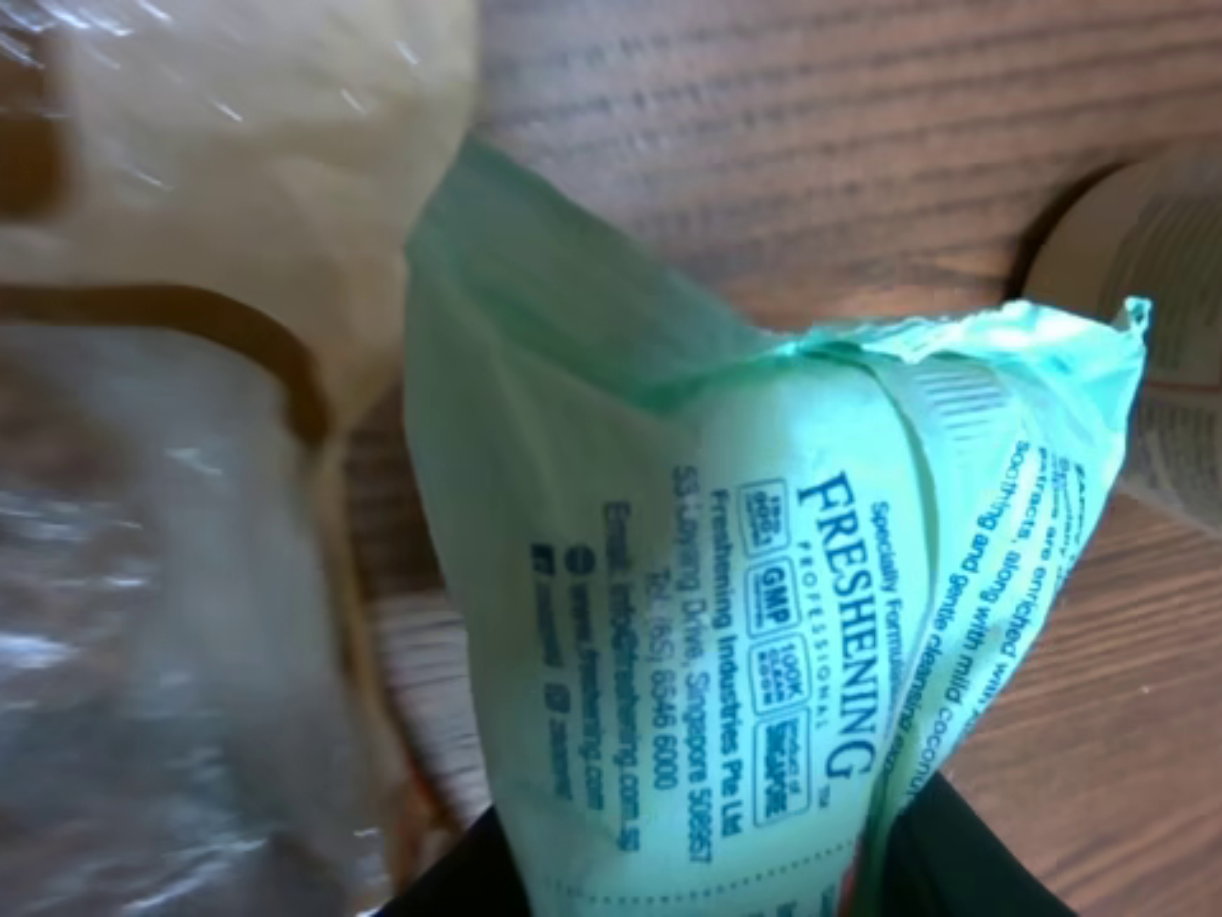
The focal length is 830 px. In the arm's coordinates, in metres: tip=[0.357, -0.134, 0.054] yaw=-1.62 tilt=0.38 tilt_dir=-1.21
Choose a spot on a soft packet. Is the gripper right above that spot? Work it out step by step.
Soft packet: at (762, 518)
Where the gripper would land: (610, 544)
Error right in the picture ≈ -0.010 m, after correcting for the viewing angle (in raw pixels, the point is right of the landing spot)
Error up in the picture ≈ 0.043 m
Picture right, in the arm's axes = (cos(yaw), sin(yaw)) = (cos(-1.62), sin(-1.62)) = (-0.049, -0.999)
Picture up, in the arm's axes = (-sin(yaw), cos(yaw)) = (0.999, -0.049)
Move = error right * picture right + error up * picture up = -0.010 * (-0.049, -0.999) + 0.043 * (0.999, -0.049) = (0.043, 0.008) m
New position = tip + move = (0.357, -0.134) + (0.043, 0.008) = (0.400, -0.126) m
Length of the move = sqrt(0.043^2 + 0.008^2) = 0.044 m
Lined up (within 0.02 m)? 0.044 >= 0.02, so no
